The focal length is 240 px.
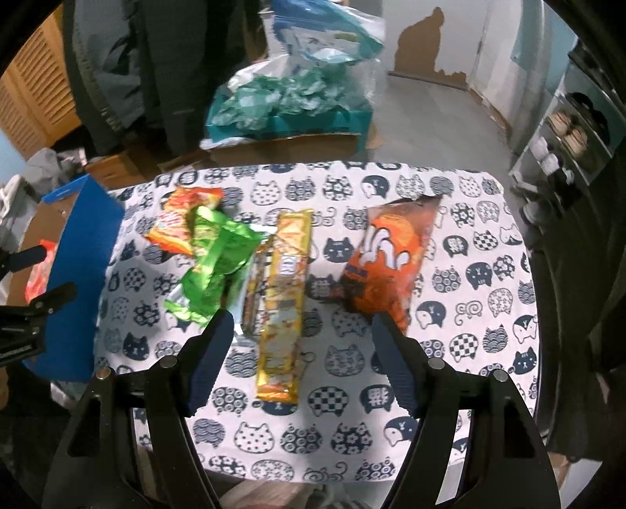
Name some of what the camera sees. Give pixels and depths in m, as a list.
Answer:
- crumpled green pack [215,262]: 0.235 m
- orange bag [387,255]: 0.206 m
- cat-print tablecloth [450,243]: 0.280 m
- long yellow pack [283,297]: 0.246 m
- red-orange pack [180,223]: 0.237 m

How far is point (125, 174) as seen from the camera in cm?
75.4

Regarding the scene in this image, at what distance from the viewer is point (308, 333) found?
0.259m

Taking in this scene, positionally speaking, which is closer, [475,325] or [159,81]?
[475,325]

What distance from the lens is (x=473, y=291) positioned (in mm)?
248

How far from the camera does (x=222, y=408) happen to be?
214 millimetres

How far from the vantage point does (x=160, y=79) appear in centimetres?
32.1

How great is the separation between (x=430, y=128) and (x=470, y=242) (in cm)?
94.5

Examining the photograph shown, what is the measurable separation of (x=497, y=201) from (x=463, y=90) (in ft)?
5.276

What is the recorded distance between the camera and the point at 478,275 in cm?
25.3

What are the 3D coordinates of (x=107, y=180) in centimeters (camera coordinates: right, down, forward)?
(-86.9, -32.4, 77.4)

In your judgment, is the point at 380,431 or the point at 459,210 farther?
the point at 459,210

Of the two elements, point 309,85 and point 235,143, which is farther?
point 235,143

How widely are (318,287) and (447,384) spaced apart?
222 millimetres

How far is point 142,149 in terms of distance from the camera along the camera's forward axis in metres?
0.733

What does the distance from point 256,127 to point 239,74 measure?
0.706ft

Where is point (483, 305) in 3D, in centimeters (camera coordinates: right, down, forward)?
(22.7, 6.5, 23.7)

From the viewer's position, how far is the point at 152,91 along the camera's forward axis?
430 mm
